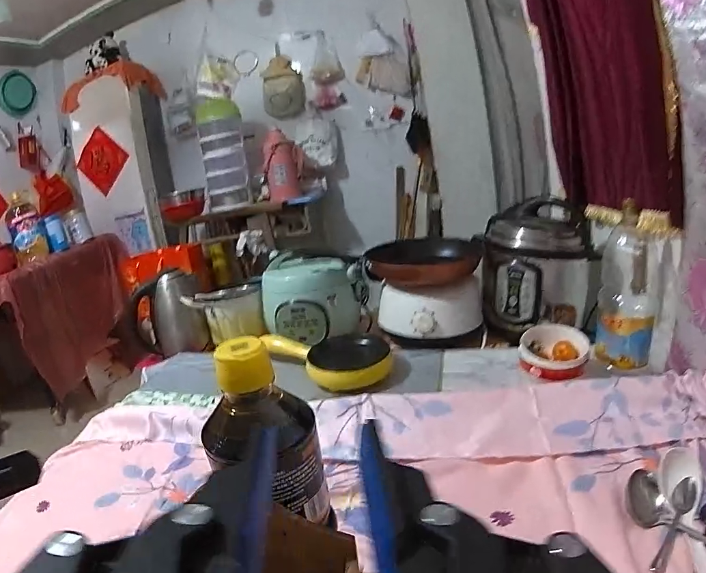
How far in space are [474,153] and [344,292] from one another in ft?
5.036

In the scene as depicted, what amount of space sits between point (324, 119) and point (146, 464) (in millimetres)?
2162

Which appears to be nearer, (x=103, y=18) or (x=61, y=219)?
(x=61, y=219)

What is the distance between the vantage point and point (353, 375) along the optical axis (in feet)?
2.210

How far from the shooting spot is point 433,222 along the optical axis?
89.27 inches

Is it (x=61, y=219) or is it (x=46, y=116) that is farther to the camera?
(x=46, y=116)

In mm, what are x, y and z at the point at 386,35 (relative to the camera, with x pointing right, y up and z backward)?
(215, 1433, -2087)

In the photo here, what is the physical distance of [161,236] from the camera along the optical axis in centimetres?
233.6

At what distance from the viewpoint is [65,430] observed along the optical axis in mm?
1524

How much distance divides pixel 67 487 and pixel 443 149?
2.133m

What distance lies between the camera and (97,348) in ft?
5.857

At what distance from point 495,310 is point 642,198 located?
0.404 m

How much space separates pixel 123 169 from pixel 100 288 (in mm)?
793

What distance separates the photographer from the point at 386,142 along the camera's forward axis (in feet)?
7.554

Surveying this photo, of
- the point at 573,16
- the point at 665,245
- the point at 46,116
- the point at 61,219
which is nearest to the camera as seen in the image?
the point at 665,245

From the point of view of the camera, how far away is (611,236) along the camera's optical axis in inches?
24.59

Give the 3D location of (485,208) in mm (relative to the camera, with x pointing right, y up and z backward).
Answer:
(708, 425, -2151)

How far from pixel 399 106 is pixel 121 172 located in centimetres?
166.3

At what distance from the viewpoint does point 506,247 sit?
0.819 m

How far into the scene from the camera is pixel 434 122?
81.42 inches

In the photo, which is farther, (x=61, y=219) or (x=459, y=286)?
(x=61, y=219)

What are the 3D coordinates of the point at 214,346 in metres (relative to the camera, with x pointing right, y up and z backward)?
(-0.349, -0.149, -1.010)

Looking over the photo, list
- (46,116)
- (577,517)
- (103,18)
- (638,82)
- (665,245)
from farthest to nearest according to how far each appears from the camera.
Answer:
(46,116) > (103,18) > (665,245) > (638,82) > (577,517)
